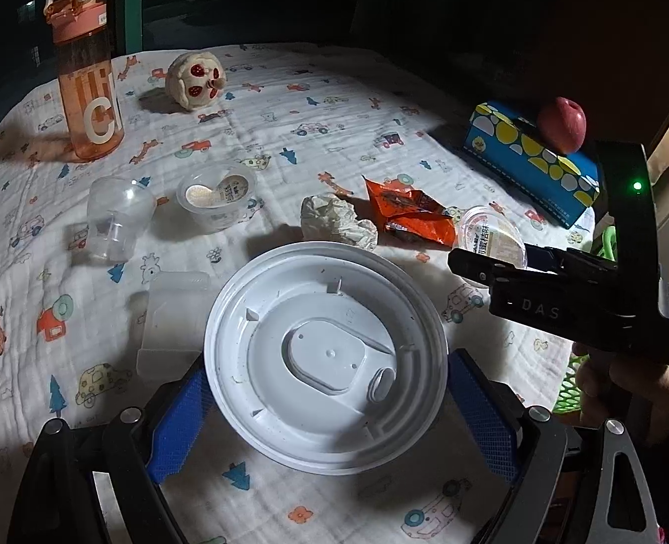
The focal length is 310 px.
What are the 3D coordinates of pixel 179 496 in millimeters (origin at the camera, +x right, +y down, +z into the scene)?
(-91, 133, 127)

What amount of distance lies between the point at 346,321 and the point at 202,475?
12.9 cm

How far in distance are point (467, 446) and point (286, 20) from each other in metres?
0.82

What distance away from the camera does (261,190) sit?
285mm

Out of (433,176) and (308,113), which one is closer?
(433,176)

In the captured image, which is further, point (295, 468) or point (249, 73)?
point (249, 73)

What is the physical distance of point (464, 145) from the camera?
0.42 meters

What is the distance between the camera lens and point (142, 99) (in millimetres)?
367

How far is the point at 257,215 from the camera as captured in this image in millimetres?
266

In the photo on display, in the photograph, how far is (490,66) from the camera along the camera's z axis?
52.9 centimetres

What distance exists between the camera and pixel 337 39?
661mm

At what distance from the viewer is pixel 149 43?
0.37 meters

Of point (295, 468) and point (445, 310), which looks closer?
point (295, 468)

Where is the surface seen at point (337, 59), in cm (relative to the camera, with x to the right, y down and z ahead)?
(0.7, -48.1, 57.3)

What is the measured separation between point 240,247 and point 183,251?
48 millimetres

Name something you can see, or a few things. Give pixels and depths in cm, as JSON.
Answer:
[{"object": "round white plastic lid", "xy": [326, 355], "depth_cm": 11.9}]

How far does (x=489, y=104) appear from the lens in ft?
1.26

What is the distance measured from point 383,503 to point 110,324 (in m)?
0.22
